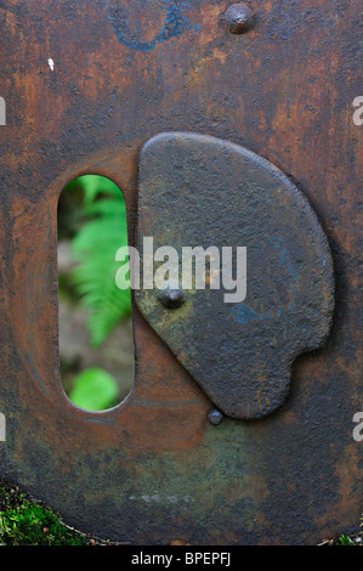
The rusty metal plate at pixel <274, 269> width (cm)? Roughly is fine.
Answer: approximately 15cm
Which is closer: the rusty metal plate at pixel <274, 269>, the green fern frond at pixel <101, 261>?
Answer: the rusty metal plate
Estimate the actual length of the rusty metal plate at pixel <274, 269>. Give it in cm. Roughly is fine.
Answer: approximately 21cm
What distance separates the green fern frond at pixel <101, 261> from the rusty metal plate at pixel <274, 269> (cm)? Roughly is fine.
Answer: approximately 50cm
